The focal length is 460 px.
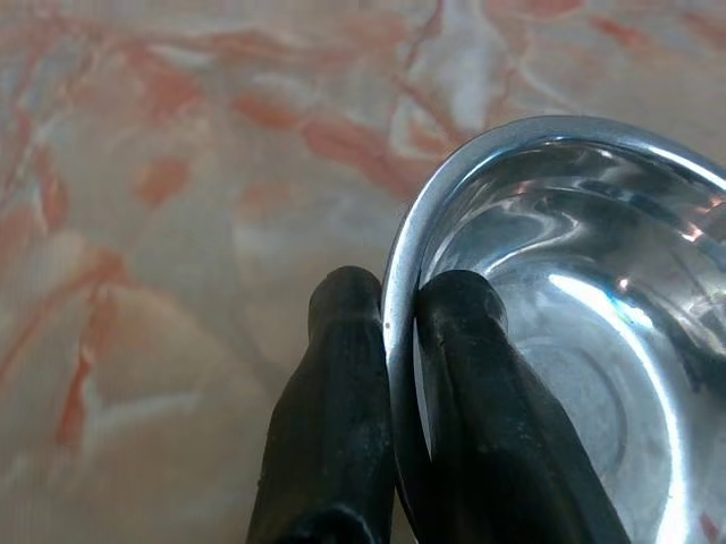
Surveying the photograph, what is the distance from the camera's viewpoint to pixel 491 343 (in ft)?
0.230

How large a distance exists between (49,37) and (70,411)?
0.189m

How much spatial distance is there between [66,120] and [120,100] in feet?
0.079

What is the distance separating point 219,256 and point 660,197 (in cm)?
14.5

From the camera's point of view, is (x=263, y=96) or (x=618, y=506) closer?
(x=618, y=506)

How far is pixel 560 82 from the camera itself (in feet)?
0.823

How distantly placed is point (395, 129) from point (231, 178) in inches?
3.10

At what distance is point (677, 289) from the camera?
14.1cm

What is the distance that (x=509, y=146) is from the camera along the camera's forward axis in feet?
0.351

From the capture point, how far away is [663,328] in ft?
0.469

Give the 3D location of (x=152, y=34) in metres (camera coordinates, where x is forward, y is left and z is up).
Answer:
(0.232, 0.108, 0.120)

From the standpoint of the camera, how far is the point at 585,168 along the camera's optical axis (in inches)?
5.00

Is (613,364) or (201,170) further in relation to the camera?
(201,170)

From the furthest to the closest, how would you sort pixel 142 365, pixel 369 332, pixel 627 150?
pixel 142 365 > pixel 627 150 > pixel 369 332

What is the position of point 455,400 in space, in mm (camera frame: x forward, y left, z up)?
(64, -13, -18)

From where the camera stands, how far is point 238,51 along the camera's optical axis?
23.2 centimetres

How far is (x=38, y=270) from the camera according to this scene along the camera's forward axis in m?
0.157

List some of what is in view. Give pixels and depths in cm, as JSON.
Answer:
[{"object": "bowl", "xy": [566, 373], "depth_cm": 13.8}]
